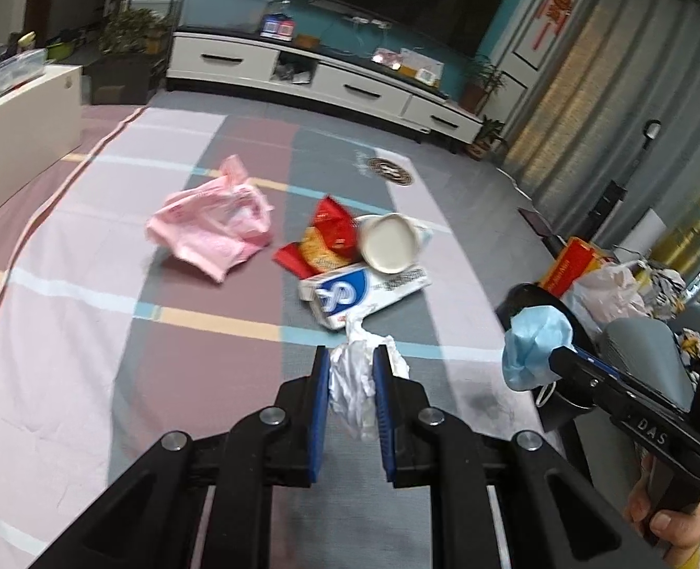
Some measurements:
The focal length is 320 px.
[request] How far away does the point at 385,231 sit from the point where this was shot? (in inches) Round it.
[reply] 11 inches
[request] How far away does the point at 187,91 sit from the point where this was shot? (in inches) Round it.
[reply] 56 inches
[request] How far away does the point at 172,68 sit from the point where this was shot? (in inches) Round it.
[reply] 50 inches
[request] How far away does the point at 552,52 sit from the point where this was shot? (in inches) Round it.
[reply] 67 inches
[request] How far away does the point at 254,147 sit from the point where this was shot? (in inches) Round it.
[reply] 17 inches
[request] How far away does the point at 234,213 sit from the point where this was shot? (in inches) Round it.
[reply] 11 inches
